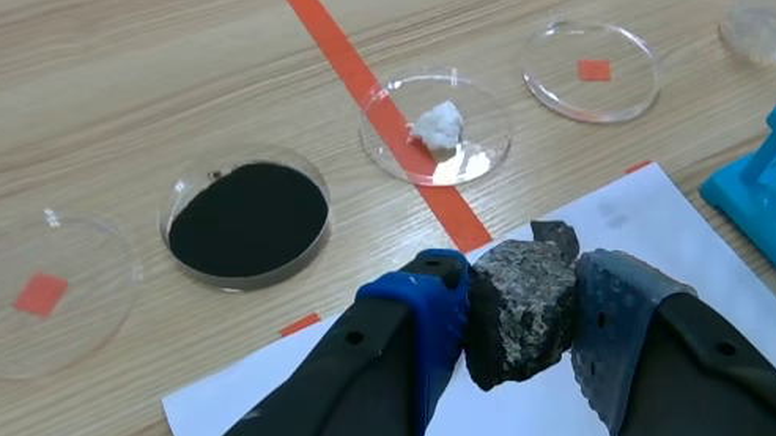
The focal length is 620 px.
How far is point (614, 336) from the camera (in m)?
0.125
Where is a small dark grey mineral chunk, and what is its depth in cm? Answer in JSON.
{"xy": [520, 328], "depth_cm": 13.2}
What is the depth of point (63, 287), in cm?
29.3
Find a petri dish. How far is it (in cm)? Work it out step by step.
Pixel: (591, 71)
Opposite edges: (523, 71), (657, 71)
Apparent span = 657 - 523 = 134 px
True span ≈ 8.8 cm
Depth = focal length * true span / apparent span = 620 * 8.8 / 134 = 40.7 cm
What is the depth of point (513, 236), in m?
0.327
